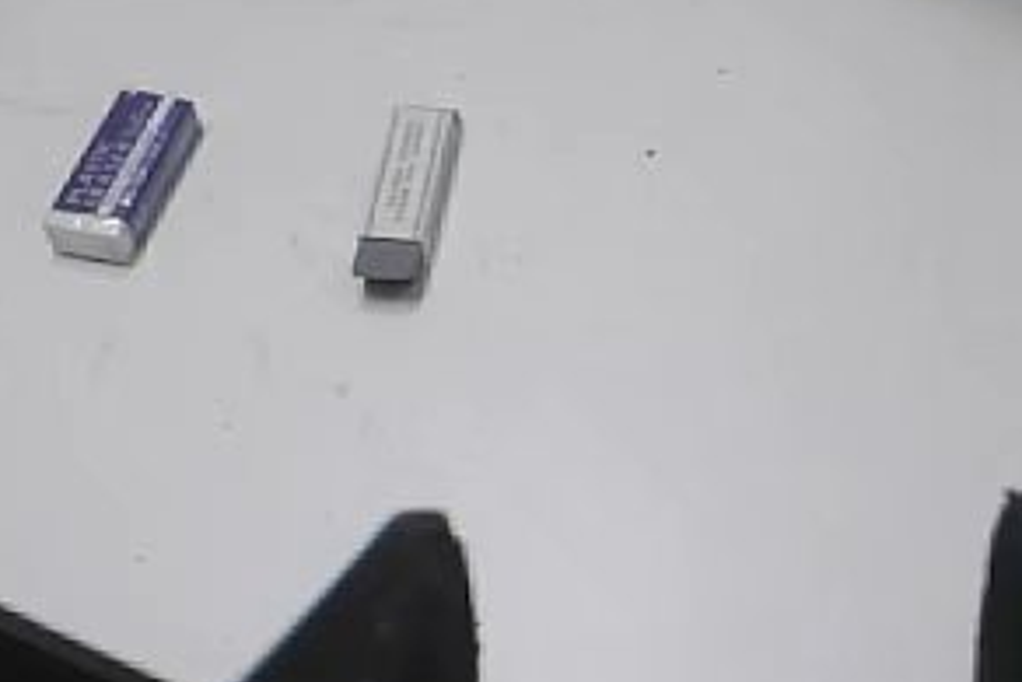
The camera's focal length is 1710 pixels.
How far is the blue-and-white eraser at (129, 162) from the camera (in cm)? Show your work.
Actual span ≈ 4.8 cm
Opposite edges: (80, 258), (164, 96)
Apparent span = √((164 - 80)² + (258 - 96)²) = 182 px
Depth = focal length × actual span / apparent span = 1710 × 4.8 / 182 = 45.1 cm
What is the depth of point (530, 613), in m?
0.363
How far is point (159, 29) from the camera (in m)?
0.469
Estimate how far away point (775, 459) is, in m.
0.388
